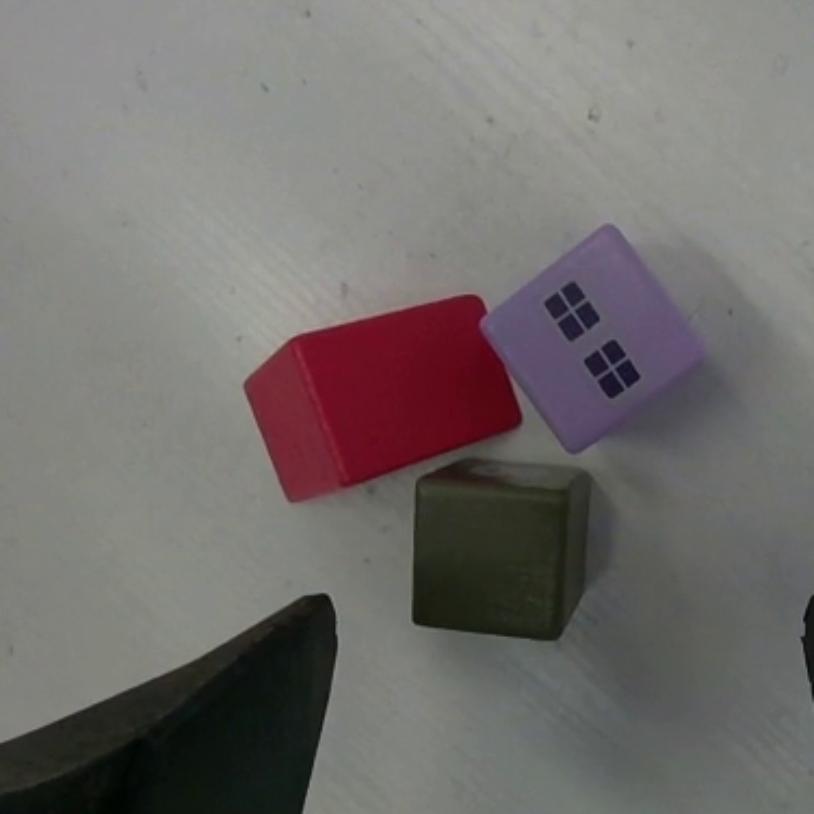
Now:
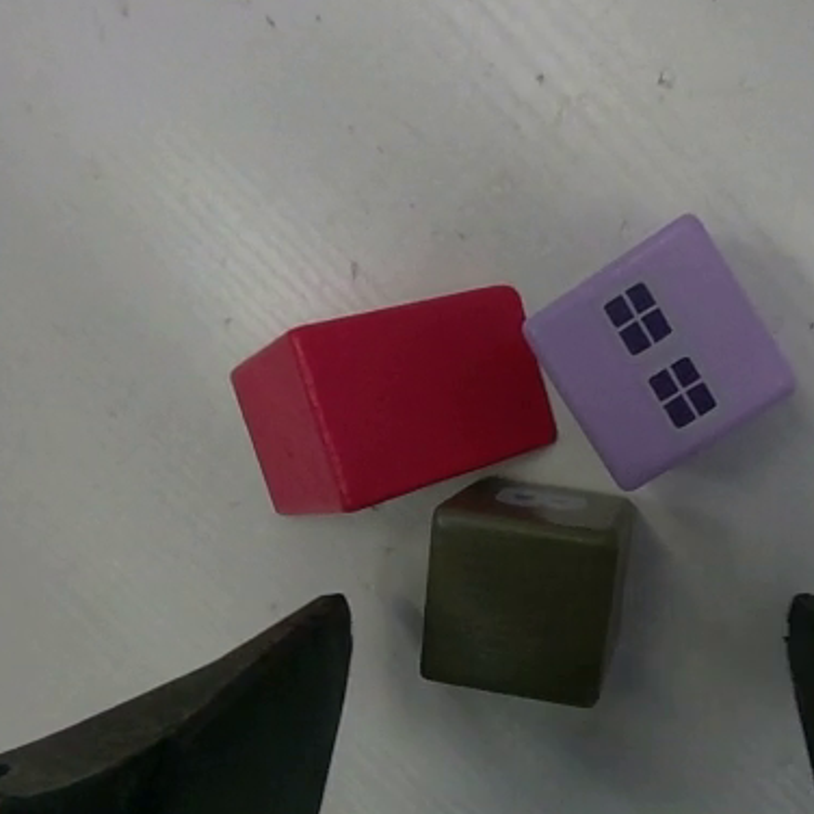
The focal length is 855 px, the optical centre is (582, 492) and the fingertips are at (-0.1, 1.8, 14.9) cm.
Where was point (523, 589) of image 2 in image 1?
[493, 542]
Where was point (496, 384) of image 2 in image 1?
[466, 376]
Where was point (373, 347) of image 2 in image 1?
[360, 349]
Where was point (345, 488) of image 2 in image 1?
[342, 467]
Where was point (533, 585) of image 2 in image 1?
[501, 538]
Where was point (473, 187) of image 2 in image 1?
[439, 214]
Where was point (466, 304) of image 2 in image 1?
[437, 311]
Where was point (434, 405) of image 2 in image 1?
[413, 396]
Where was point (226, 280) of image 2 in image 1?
[236, 304]
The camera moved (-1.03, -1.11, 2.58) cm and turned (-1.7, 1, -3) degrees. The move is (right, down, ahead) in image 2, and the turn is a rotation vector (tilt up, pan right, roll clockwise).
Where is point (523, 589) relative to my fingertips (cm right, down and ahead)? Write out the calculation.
In image 1: (493, 542)
Lens distortion: small
Without the rotation = (493, 542) rotated by (1.7, -1, 3) degrees = (476, 512)
Parallax in y = 512 − 589 = -77 px
Pixels from centre = 512 − 492 = 20 px
Depth = (focal length × move down − pixels from centre × move ahead) / parallax = (855 × (-1.11) − 20 × 2.58) / (-77) = (-949.05 − 51.6) / (-77) = -1000.65 / (-77) = 13.0 cm
Right of the camera = (x − centre x) × depth / focal length = (523 − 582) × 13.0 / 855 = -0.9 cm
Down from the camera = (y − centre y) × depth / focal length = (589 − 492) × 13.0 / 855 = 1.5 cm
From the fingertips = (right, down, depth) − fingertips = (-0.9, 1.5, 13.0) − (-0.1, 1.8, 14.9) = (-0.8, -0.3, -1.9) cm
Between the fingers? maybe
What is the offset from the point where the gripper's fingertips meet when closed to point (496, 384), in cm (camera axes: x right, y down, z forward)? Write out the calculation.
In image 1: (466, 376)
Lens distortion: small
Without the rotation = (466, 376) rotated by (1.7, -1, 3) degrees = (457, 343)
Parallax in y = 343 − 384 = -41 px
Pixels from centre = 343 − 492 = -149 px
Depth = (focal length × move down − pixels from centre × move ahead) / parallax = (855 × (-1.11) − (-149) × 2.58) / (-41) = (-949.05 − (-384.42)) / (-41) = -564.63 / (-41) = 13.8 cm
Right of the camera = (x − centre x) × depth / focal length = (496 − 582) × 13.8 / 855 = -1.4 cm
Down from the camera = (y − centre y) × depth / focal length = (384 − 492) × 13.8 / 855 = -1.7 cm
From the fingertips = (right, down, depth) − fingertips = (-1.4, -1.7, 13.8) − (-0.1, 1.8, 14.9) = (-1.3, -3.5, -1.1) cm
Between the fingers? no
